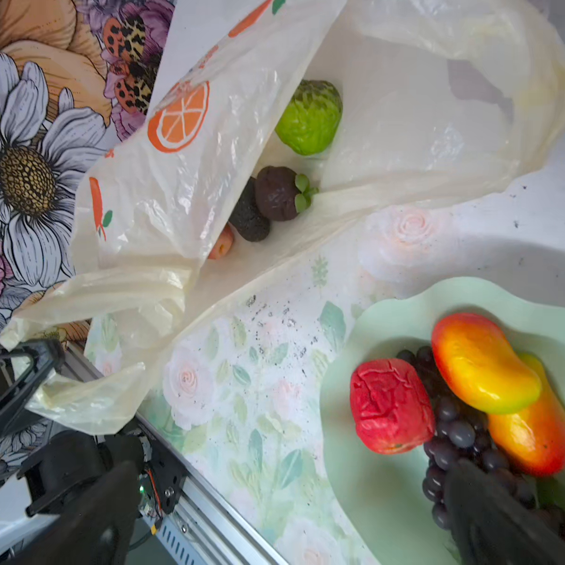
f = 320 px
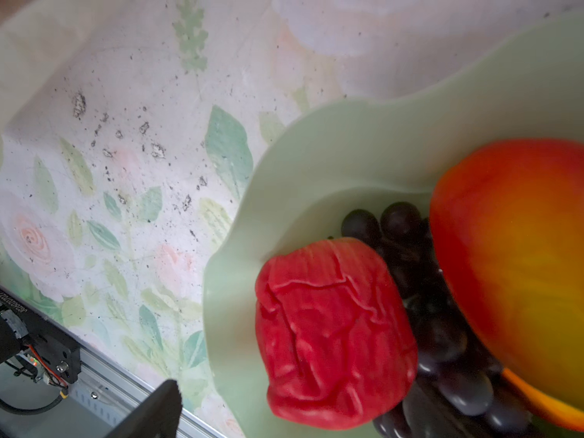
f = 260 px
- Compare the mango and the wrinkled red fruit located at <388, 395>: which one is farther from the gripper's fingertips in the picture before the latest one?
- The mango.
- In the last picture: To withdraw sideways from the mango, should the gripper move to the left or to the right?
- Left.
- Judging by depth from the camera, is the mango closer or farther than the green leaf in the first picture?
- Closer.
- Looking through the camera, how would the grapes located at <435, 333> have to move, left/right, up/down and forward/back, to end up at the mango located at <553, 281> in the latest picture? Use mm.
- Right by 5mm, then up by 25mm, then back by 42mm.
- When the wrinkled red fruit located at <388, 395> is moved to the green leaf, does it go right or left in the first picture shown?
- Left.
